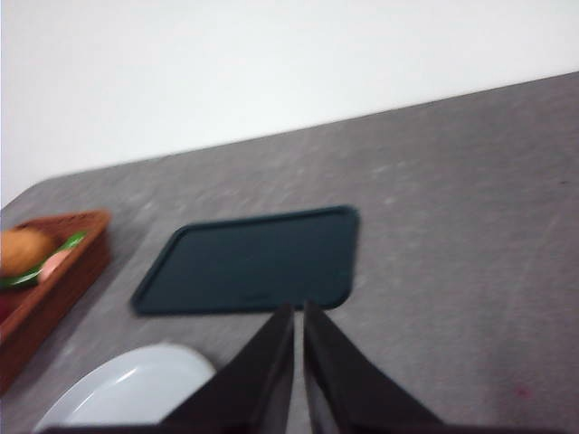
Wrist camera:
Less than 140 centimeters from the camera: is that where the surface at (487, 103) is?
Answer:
yep
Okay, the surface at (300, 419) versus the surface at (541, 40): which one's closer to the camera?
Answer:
the surface at (300, 419)
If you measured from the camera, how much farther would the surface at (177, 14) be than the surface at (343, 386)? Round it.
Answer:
61 centimeters
